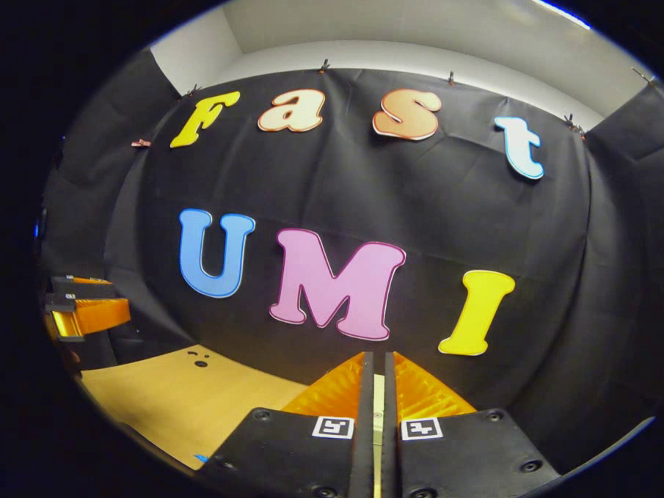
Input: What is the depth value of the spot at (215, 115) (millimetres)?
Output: approx. 638 mm
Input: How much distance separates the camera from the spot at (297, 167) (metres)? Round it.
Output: approx. 0.64 m
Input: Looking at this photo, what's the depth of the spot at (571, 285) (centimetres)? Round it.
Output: approx. 42 cm
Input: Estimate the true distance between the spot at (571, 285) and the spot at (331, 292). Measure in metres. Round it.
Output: approx. 0.74 m
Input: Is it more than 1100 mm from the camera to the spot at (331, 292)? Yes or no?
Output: no
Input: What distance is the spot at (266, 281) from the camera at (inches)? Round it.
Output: approx. 26 in
